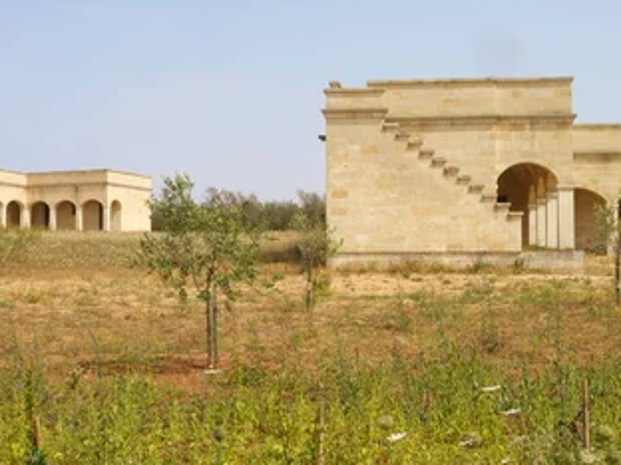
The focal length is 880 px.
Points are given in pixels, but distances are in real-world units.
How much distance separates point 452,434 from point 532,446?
1.69m

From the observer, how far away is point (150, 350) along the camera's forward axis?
13693 millimetres

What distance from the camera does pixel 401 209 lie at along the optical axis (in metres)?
27.7

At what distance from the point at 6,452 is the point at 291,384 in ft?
12.5

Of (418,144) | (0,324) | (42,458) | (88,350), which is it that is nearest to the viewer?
(42,458)

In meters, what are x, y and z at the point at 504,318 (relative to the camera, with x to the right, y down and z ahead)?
(3.50, 1.56, 15.93)

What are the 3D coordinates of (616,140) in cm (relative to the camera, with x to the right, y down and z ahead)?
(1192, -362, 3430)

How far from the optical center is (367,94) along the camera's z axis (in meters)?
28.0

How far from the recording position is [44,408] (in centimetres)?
845

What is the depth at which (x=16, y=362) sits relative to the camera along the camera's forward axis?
10862 millimetres

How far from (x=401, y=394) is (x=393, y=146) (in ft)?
62.8

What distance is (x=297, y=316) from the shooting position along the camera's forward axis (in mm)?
17287

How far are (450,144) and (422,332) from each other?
1708cm

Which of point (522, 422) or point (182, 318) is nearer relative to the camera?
point (522, 422)

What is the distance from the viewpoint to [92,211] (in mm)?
56077

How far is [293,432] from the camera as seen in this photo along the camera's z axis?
7.45 meters

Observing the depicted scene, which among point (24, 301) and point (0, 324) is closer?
point (0, 324)

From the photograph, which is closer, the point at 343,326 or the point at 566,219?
the point at 343,326

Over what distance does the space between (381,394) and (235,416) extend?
1535mm

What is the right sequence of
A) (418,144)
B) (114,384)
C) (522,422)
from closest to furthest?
(522,422) < (114,384) < (418,144)

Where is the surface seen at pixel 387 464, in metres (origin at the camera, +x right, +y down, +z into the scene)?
(0.59, 1.79, 6.82)

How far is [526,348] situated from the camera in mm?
12668

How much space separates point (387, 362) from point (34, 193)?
47.6 meters
